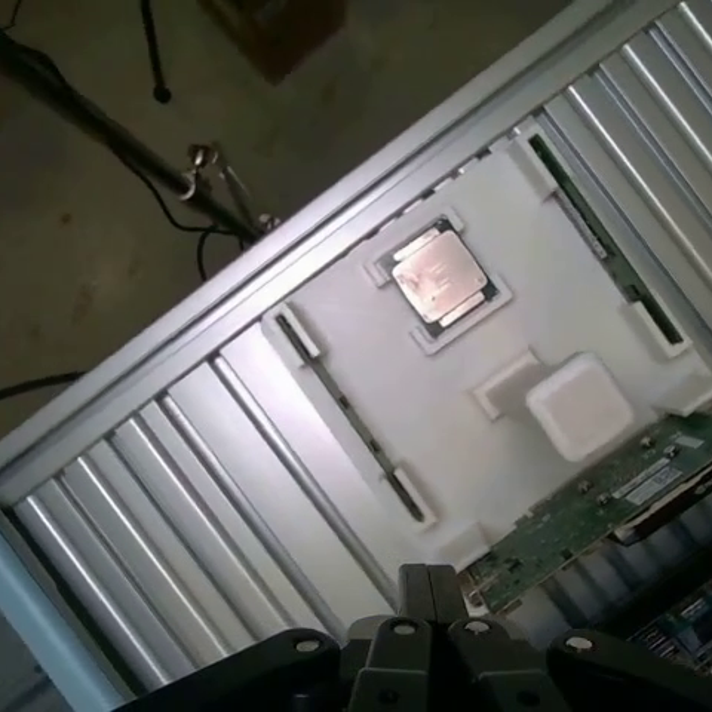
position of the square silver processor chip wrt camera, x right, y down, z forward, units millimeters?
[29, -49, 321]
